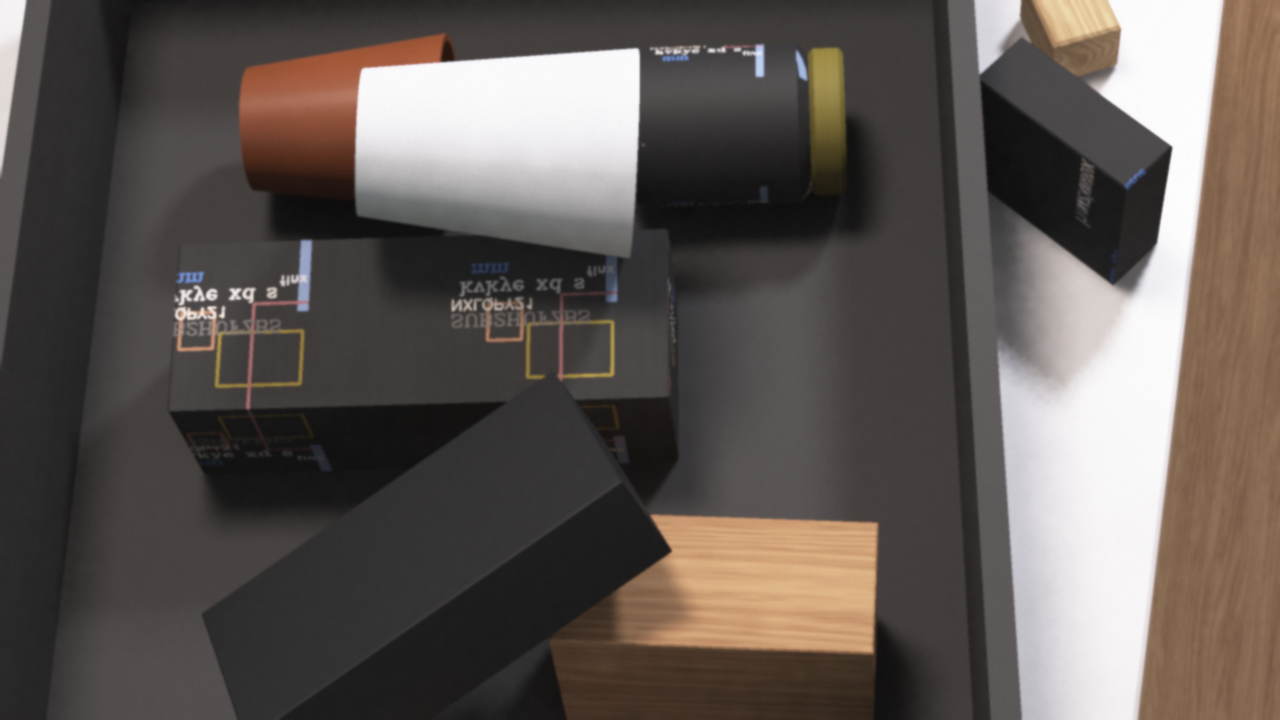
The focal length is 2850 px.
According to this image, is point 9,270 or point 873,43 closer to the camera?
point 9,270

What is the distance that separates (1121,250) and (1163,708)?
92.8cm

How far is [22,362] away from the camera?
1.148 meters

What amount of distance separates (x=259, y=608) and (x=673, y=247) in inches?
10.99

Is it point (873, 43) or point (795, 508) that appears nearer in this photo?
point (795, 508)

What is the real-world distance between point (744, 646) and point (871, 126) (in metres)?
0.313

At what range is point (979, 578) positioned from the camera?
1.062 metres

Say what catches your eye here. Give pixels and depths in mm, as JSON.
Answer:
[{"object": "cup", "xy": [505, 148], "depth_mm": 1111}]

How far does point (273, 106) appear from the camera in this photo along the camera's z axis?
1.233 meters

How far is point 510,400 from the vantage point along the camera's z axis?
1.101 m

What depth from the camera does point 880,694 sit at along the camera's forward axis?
1.148 m

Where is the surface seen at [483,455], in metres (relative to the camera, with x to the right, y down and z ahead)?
(-0.060, 0.036, 1.084)

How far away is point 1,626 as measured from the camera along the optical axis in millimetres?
1108

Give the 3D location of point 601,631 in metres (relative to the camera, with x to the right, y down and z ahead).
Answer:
(-0.015, 0.103, 1.076)

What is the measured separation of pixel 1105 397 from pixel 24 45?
18.93 inches

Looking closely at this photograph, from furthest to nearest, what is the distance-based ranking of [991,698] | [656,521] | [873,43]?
[873,43], [656,521], [991,698]

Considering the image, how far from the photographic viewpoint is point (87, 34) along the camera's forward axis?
1267mm

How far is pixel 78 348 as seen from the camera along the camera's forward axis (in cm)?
123.6
